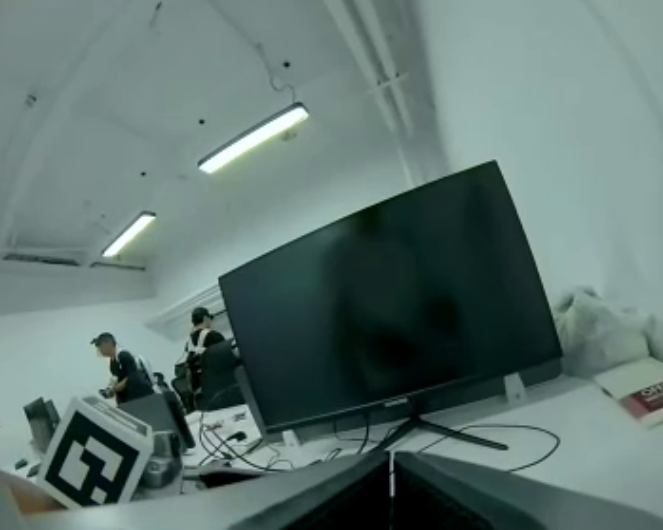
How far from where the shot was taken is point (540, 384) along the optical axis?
1.502 feet

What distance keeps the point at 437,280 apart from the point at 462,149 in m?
1.868

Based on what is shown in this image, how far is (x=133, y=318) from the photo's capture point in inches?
159.07

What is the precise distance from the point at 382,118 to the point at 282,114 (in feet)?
4.276

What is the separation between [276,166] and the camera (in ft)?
11.650

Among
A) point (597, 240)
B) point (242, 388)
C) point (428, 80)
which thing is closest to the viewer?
point (597, 240)

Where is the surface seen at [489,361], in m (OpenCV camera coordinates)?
(0.254, 0.157, 0.403)

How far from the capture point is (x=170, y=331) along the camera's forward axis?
424.5cm

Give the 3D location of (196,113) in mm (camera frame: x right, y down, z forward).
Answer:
(-1323, -1454, 2636)

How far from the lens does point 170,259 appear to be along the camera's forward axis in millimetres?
4246

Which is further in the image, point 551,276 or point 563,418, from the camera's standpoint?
point 551,276

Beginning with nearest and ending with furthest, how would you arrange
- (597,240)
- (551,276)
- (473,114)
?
(597,240) → (551,276) → (473,114)

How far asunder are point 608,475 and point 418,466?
13.68 inches

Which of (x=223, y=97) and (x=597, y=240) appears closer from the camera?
(x=597, y=240)

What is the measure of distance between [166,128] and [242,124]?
748mm

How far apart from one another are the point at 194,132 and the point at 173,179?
0.770m

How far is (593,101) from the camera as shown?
384mm

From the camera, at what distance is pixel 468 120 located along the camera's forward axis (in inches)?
58.82

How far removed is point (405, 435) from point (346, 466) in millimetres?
515

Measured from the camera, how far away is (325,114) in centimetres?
296.6

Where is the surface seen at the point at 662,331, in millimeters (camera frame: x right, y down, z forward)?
(613, 106, 310)

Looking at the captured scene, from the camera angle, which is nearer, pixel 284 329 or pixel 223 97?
pixel 284 329

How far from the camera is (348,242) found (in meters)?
0.515
